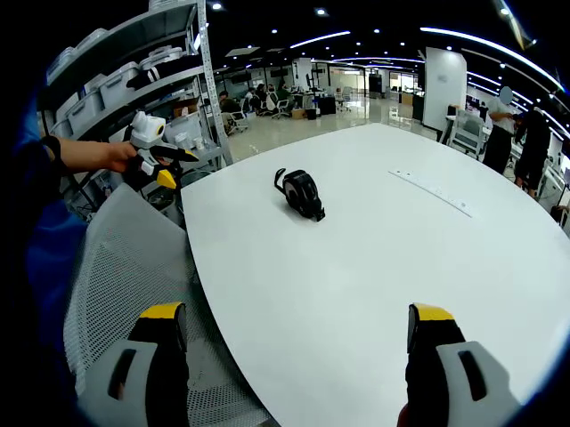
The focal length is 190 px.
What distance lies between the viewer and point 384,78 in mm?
4649

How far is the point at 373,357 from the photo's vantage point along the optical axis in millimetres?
178

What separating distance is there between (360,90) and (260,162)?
21.441 feet

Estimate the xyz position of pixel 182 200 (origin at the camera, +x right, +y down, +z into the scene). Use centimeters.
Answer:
(-35.7, -5.8, 53.9)

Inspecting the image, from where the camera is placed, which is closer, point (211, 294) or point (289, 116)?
point (211, 294)

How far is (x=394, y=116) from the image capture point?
4.194m

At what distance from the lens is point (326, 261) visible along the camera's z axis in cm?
31.0

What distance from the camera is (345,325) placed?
0.222 meters

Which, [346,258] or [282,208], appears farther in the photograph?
[282,208]

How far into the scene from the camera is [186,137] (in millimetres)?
994

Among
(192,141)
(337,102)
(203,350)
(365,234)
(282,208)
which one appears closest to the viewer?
(203,350)

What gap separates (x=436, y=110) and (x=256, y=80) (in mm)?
5565

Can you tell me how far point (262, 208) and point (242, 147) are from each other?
3283mm

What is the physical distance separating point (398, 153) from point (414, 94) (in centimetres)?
547.8

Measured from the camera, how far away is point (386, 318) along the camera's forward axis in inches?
8.53

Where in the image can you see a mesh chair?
(116,267)

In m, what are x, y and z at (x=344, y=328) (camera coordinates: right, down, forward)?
(0.070, 0.149, 0.218)

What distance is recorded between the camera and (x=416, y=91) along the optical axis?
370.6 centimetres

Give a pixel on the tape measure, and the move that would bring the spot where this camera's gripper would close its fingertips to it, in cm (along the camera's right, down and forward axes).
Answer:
(304, 193), offset (2.0, -11.1, 24.6)
